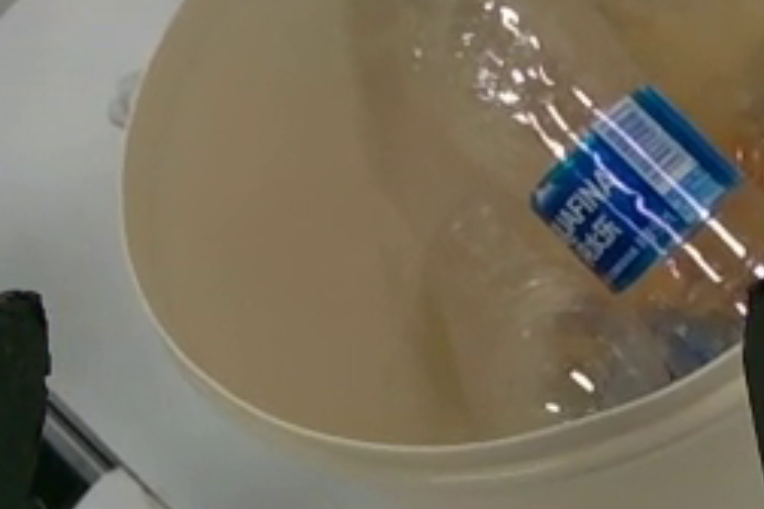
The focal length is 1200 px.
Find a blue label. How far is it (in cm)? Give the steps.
Pixel: (629, 192)
Edges: (573, 247), (693, 127)
Apparent size = sqrt((693 - 573)^2 + (247 - 127)^2) = 170 px
True size ≈ 5.2 cm
Depth = focal length * true size / apparent size = 1200 * 5.2 / 170 = 36.7 cm
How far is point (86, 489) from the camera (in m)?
0.600
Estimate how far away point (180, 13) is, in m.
0.380
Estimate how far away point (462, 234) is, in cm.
46.5
